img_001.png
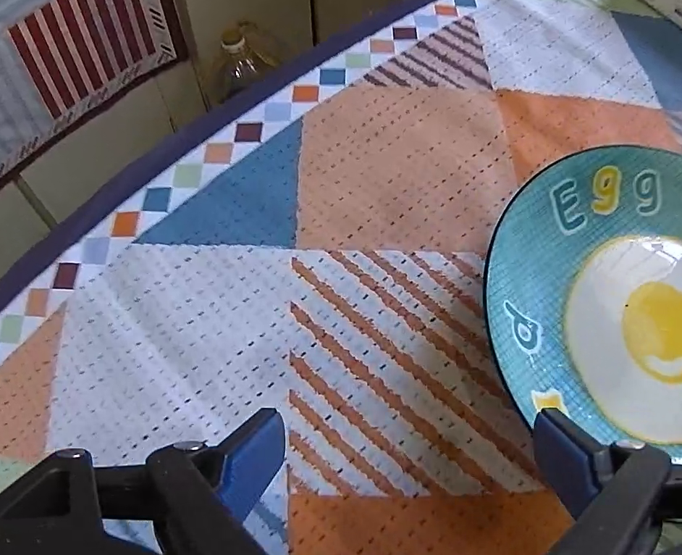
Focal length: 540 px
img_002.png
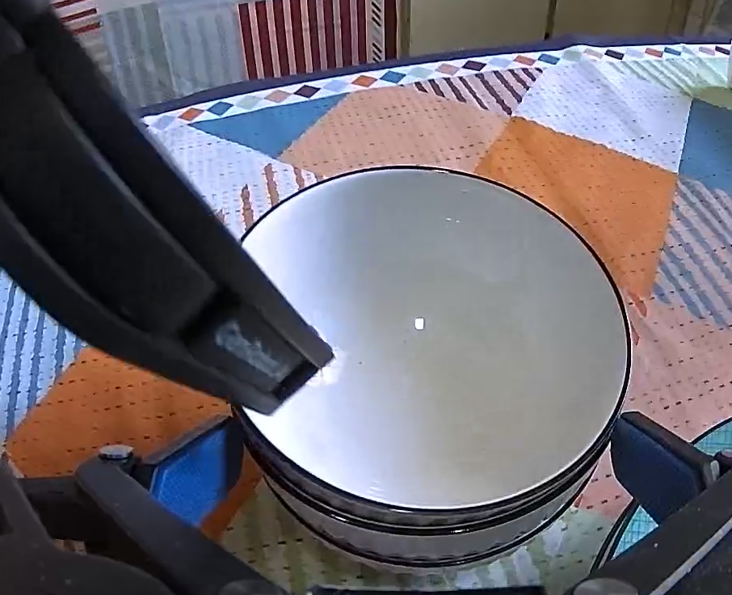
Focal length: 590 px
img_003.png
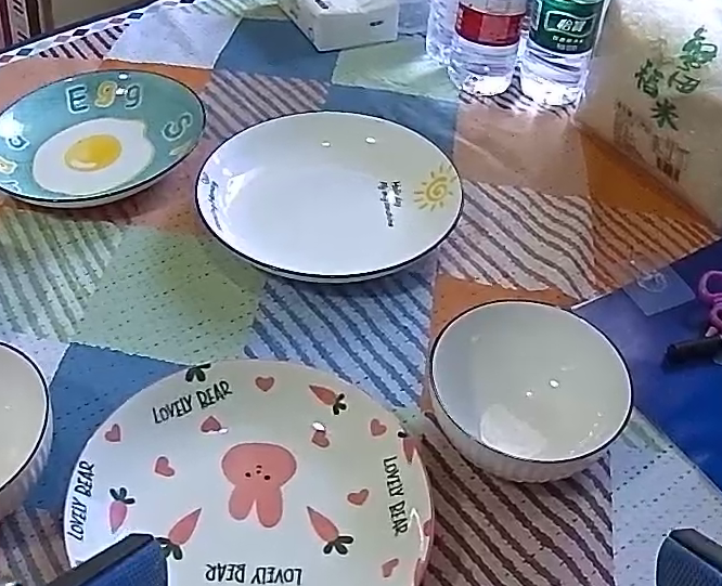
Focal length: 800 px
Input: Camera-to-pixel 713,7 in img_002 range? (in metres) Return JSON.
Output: {"estimate_m": 0.930}
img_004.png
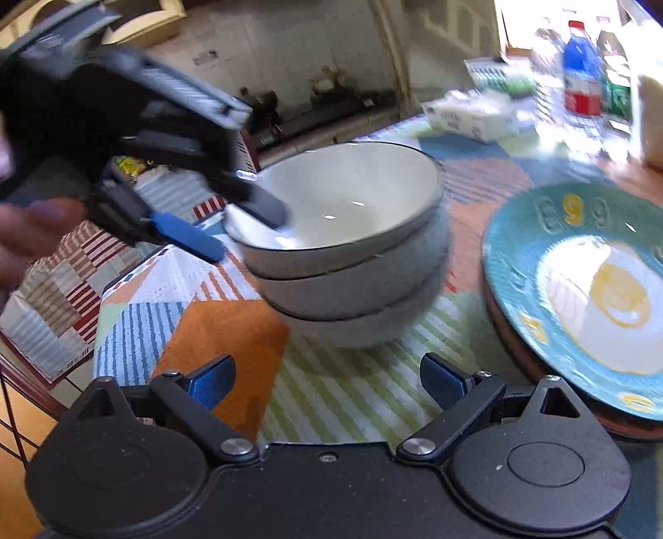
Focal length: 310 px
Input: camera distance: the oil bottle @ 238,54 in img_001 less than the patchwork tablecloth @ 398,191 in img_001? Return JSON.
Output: {"estimate": false}
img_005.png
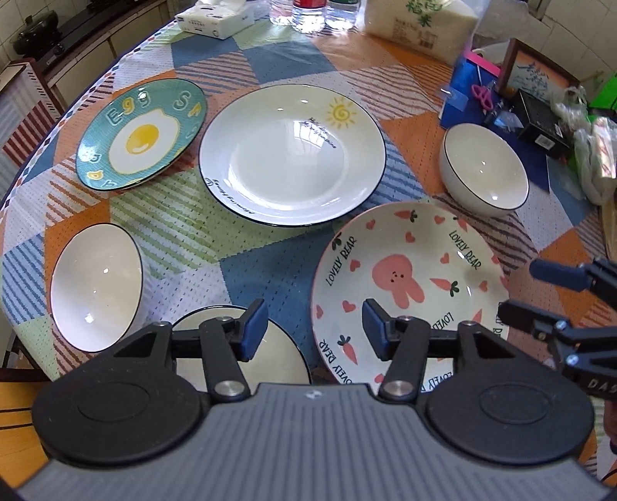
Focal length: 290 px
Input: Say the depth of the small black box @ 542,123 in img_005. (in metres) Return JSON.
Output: {"estimate_m": 0.334}
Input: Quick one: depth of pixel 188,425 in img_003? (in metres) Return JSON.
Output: {"estimate_m": 0.469}
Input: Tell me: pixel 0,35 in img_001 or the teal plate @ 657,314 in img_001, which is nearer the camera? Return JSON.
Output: {"estimate": "teal plate @ 657,314 in img_001"}
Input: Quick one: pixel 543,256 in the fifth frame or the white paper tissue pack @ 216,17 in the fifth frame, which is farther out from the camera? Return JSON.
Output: {"estimate": "white paper tissue pack @ 216,17 in the fifth frame"}
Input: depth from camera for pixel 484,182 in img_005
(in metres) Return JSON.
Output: {"estimate_m": 0.297}
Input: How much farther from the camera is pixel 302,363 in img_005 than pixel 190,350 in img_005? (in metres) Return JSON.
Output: {"estimate_m": 0.097}
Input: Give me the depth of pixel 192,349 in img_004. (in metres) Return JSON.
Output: {"estimate_m": 0.240}
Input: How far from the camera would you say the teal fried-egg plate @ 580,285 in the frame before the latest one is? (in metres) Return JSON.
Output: {"estimate_m": 0.144}
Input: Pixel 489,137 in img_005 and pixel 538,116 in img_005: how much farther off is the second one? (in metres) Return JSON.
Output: {"estimate_m": 0.050}
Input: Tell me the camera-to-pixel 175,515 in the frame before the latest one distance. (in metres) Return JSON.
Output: {"estimate_m": 0.036}
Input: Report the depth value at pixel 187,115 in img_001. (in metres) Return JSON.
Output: {"estimate_m": 1.169}
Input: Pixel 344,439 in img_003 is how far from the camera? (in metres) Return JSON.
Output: {"estimate_m": 0.466}
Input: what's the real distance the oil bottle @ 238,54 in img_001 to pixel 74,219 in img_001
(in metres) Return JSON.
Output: {"estimate_m": 0.888}
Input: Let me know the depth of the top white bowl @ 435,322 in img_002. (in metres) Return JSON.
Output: {"estimate_m": 0.159}
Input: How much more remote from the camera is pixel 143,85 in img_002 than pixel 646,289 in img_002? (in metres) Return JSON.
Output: {"estimate_m": 0.805}
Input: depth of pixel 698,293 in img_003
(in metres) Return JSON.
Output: {"estimate_m": 0.588}
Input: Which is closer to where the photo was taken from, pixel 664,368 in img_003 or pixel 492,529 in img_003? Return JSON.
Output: {"estimate": "pixel 492,529 in img_003"}
